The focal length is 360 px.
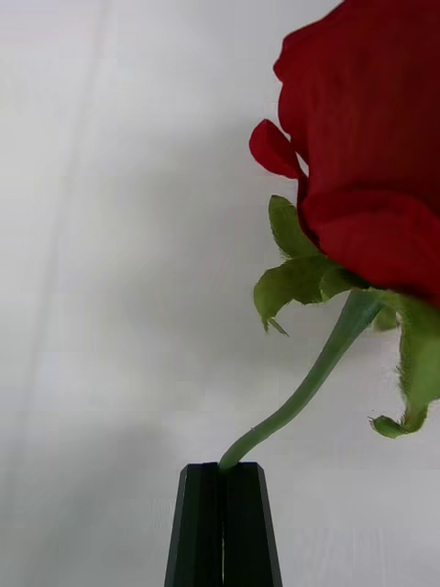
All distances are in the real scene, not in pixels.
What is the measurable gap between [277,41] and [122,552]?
0.648 ft

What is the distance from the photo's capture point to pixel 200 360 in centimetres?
13.2

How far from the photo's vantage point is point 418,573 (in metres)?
0.129

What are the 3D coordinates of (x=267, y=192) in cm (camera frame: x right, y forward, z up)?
(1.8, 12.9, 3.7)

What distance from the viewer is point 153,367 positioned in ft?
0.437

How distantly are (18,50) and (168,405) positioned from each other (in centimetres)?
14.4

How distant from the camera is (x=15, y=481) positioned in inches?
5.45

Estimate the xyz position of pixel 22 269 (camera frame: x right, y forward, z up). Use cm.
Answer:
(-7.3, 13.6, 1.0)

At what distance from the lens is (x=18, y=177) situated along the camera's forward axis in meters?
0.135

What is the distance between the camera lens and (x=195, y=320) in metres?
0.132

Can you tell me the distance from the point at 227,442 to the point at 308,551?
5.0cm

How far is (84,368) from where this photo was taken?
0.135 meters

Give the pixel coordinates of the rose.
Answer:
(368, 166)

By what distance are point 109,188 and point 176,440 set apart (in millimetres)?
97

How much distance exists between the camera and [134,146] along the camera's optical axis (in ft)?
0.432
